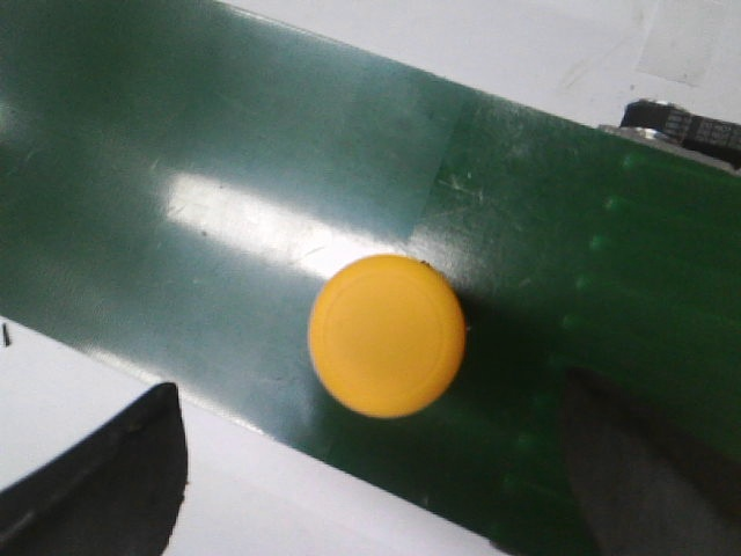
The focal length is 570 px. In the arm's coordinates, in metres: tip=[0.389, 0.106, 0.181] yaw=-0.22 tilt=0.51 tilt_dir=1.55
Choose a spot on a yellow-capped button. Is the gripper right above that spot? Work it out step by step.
Yellow-capped button: at (387, 324)
Spot straight below the gripper: (391, 408)
Gap right in the image ~ 0.000 m
Gap up in the image ~ 0.020 m
Image right, in the arm's axes = (cos(yaw), sin(yaw)) = (cos(-0.22), sin(-0.22)) = (0.976, -0.218)
Image up, in the arm's axes = (-sin(yaw), cos(yaw)) = (0.218, 0.976)
Move = gap right * image right + gap up * image up = 0.000 * (0.976, -0.218) + 0.020 * (0.218, 0.976) = (0.004, 0.020) m
Goal = tip + move = (0.389, 0.106) + (0.004, 0.020) = (0.393, 0.126) m
Distance to move = sqrt(0.004**2 + 0.020**2) = 0.02040 m
Lined up (within 0.02 m)? 0.02040 >= 0.02, so no
